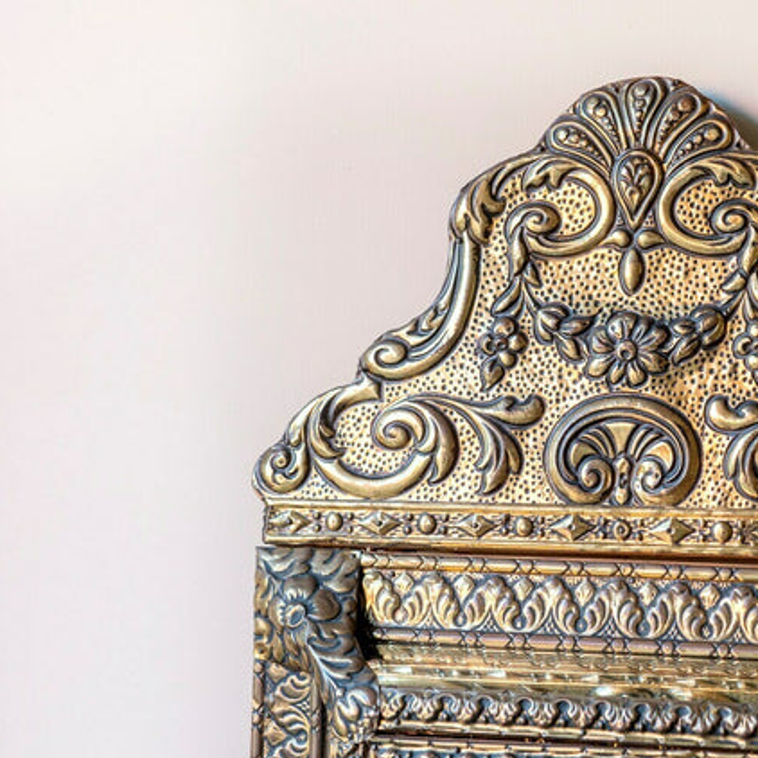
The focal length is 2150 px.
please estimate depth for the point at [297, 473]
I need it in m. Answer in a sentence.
I'd say 0.882 m.
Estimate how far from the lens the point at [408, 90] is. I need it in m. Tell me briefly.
Looks like 0.931 m.
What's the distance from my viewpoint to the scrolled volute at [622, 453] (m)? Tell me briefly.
0.864 m from the camera.
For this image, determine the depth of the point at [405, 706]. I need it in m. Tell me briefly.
0.842 m, roughly.
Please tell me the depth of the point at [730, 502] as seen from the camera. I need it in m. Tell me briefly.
Depth: 0.856 m.
